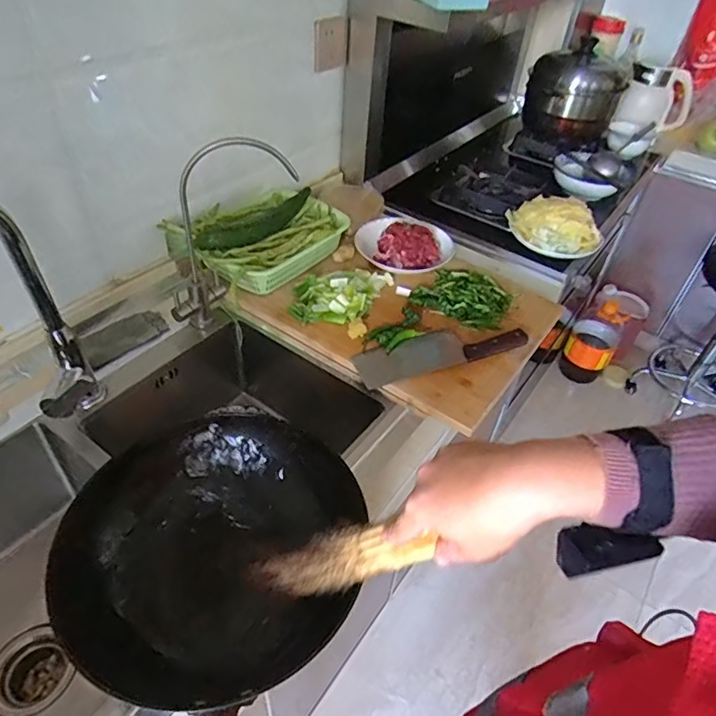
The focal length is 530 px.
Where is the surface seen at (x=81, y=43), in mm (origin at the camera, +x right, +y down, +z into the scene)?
(-356, -405, 679)

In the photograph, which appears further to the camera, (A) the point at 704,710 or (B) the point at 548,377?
(B) the point at 548,377

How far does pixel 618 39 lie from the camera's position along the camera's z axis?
5.124 feet

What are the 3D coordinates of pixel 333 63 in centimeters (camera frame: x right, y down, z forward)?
(-5.0, -59.9, 107.0)

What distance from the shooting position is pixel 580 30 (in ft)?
4.870

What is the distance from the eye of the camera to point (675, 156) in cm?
153.7

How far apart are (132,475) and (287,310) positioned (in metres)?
0.388

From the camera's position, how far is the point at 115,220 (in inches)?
33.40

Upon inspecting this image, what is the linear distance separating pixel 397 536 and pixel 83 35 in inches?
28.41

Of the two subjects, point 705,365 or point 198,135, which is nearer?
point 198,135

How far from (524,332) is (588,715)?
656mm

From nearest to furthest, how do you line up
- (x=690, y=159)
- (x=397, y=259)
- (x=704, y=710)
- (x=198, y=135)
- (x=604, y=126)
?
1. (x=704, y=710)
2. (x=198, y=135)
3. (x=397, y=259)
4. (x=604, y=126)
5. (x=690, y=159)

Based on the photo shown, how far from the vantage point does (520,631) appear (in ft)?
3.988

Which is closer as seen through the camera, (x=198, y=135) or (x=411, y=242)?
(x=198, y=135)

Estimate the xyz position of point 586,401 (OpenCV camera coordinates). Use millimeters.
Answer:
(816, 154, 1883)

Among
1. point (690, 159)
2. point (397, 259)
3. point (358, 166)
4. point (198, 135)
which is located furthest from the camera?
point (690, 159)

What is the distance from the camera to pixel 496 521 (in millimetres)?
350

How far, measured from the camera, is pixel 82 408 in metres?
0.764

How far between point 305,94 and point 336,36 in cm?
12.2

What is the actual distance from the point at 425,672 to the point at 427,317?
2.808 feet

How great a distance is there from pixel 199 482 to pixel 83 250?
0.434m

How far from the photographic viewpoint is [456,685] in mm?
1211

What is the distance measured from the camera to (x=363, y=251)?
40.85 inches
